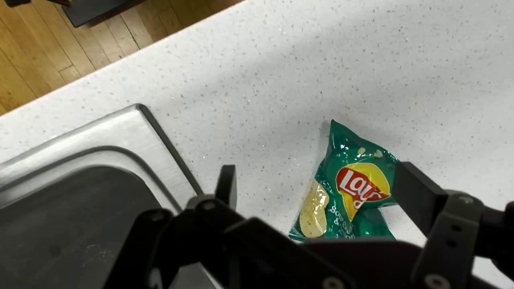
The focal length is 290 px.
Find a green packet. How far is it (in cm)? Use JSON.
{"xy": [348, 194], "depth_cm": 30.2}
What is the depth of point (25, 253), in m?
0.33
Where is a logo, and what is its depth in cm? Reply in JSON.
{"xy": [361, 181], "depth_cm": 28.8}
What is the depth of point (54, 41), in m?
1.02
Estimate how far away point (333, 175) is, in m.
0.31
